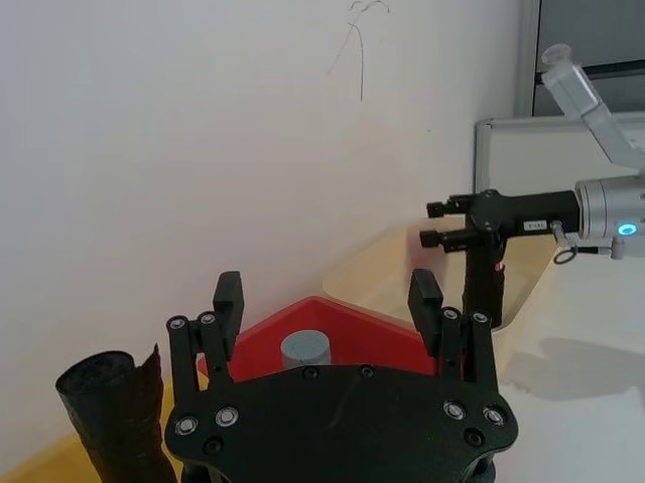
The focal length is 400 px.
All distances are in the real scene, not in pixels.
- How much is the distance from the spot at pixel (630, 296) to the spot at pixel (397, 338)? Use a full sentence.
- Measured point to point, the spot at pixel (630, 296) and the spot at pixel (397, 338) are 39.3 centimetres apart.
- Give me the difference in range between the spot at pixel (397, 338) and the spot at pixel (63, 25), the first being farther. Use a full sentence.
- Taking the spot at pixel (63, 25) as the reference, the spot at pixel (397, 338) is farther away by 11.1 centimetres.
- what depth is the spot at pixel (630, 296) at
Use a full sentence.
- The spot at pixel (630, 296) is at a depth of 57.4 centimetres.
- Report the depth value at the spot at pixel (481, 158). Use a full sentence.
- From the viewpoint of this photo, the spot at pixel (481, 158) is 95.0 centimetres away.
